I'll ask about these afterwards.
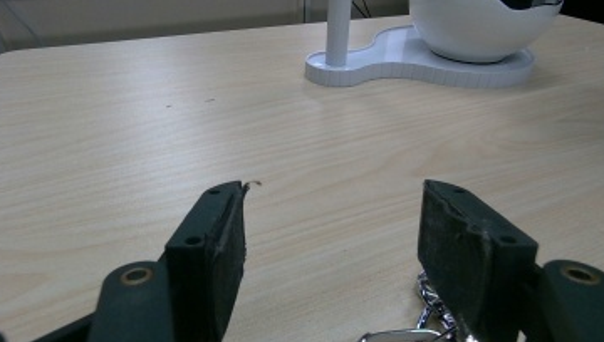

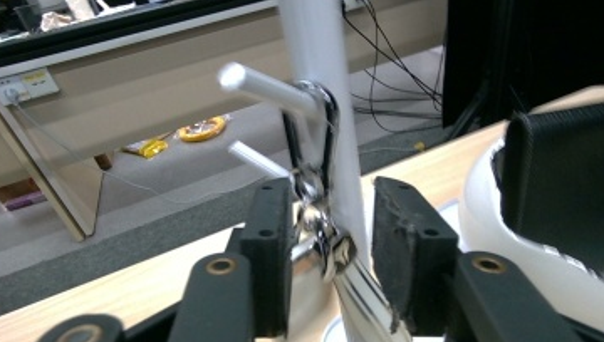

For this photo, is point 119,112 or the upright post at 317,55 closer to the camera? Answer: The upright post at 317,55
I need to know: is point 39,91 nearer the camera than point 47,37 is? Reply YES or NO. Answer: NO
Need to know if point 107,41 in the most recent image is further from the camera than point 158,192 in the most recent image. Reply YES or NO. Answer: NO
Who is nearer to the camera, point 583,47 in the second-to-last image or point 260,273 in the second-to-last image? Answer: Point 260,273 in the second-to-last image
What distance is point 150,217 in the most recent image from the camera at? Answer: 155.1 centimeters
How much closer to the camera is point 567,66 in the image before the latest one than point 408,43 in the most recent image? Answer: 117.9 centimeters
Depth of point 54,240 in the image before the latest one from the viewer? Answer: 17.2 centimeters
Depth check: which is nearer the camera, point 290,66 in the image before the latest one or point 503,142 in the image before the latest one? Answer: Point 503,142 in the image before the latest one
